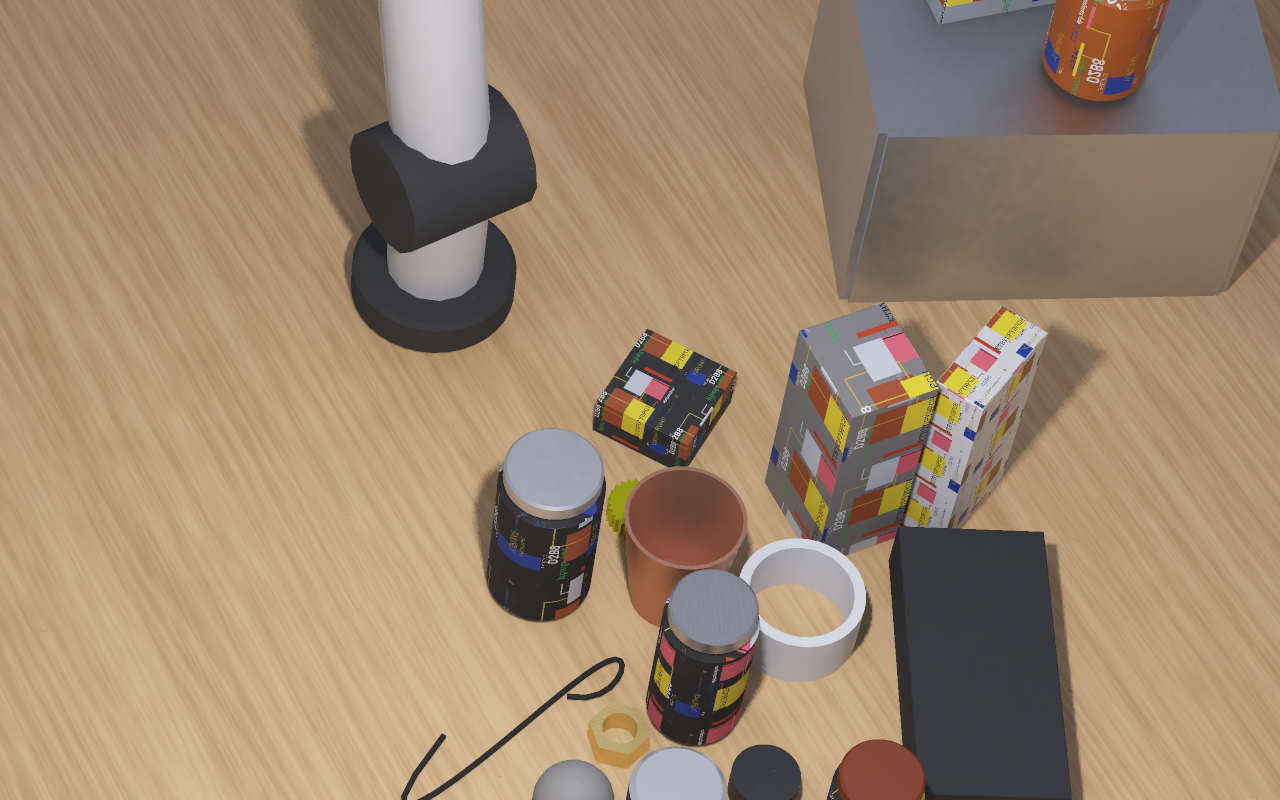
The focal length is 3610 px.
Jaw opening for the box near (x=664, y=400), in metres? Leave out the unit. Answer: 0.08
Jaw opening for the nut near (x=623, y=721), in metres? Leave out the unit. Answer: 0.04
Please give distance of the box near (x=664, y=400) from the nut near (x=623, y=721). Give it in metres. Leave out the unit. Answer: 0.26
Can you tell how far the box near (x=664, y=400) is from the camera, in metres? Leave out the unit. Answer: 2.68
